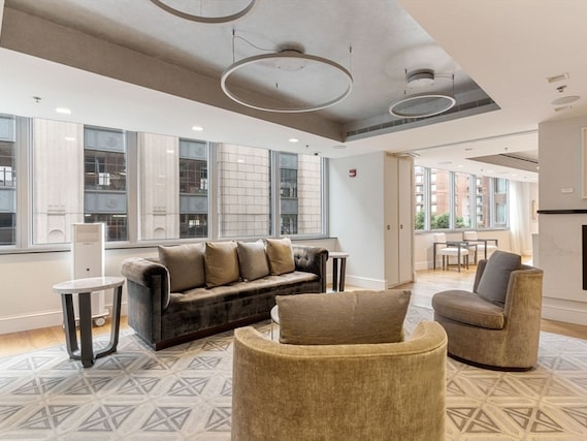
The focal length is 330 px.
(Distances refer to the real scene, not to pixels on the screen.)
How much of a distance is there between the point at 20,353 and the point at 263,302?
2.25 metres

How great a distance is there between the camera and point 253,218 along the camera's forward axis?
5.68 metres

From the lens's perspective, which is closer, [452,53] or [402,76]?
[452,53]

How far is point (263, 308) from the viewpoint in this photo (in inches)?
151

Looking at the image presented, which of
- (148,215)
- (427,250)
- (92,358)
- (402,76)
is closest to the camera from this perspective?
(92,358)

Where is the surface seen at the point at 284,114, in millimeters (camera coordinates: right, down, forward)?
(-110, -1316, 4140)

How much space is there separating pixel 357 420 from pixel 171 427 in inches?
55.5

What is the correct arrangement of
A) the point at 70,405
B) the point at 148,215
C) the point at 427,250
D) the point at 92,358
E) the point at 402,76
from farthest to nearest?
the point at 427,250
the point at 148,215
the point at 402,76
the point at 92,358
the point at 70,405

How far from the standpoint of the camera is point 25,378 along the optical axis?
261 centimetres

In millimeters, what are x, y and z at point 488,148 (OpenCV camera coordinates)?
(3268, -1208, 5470)

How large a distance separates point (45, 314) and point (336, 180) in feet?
15.7

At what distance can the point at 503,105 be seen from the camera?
3322 millimetres

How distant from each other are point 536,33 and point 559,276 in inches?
120

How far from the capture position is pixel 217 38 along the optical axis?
275cm

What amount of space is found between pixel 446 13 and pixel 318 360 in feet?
6.45

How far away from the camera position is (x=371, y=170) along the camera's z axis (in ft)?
18.8

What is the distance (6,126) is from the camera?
3830mm

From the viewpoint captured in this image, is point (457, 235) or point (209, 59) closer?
point (209, 59)

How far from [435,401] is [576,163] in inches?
158

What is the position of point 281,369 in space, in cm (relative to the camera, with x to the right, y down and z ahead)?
(-4, 48, 108)

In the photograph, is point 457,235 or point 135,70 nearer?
point 135,70

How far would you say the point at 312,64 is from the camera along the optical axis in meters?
3.07

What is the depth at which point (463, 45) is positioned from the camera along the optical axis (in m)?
2.20
